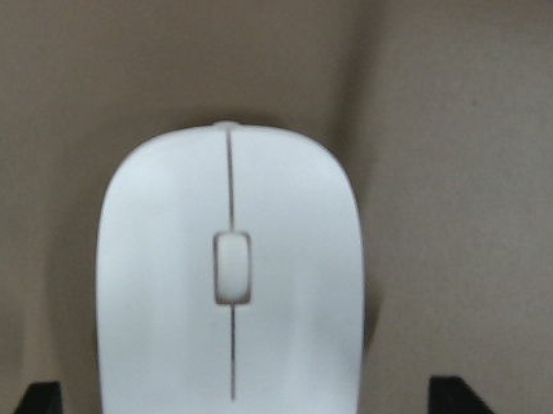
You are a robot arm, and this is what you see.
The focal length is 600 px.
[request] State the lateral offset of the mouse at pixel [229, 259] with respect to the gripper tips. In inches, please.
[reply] left: 0.2
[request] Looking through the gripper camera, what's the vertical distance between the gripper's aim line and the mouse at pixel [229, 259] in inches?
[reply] up: 1.7
